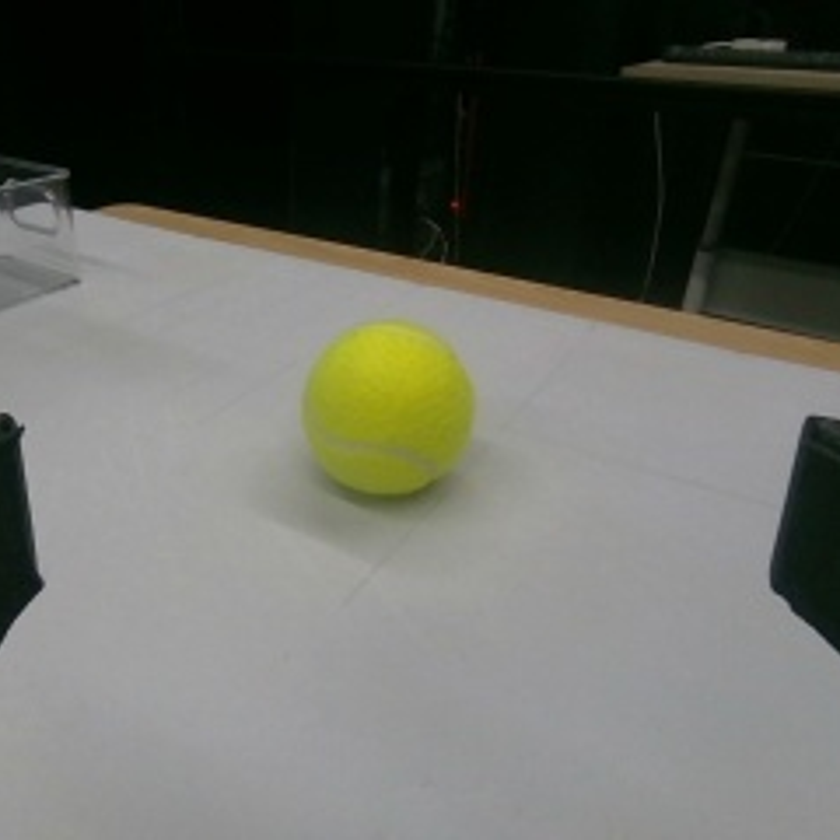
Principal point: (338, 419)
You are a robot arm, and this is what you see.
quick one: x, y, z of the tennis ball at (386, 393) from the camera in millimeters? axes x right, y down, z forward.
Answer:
(17, -9, 265)
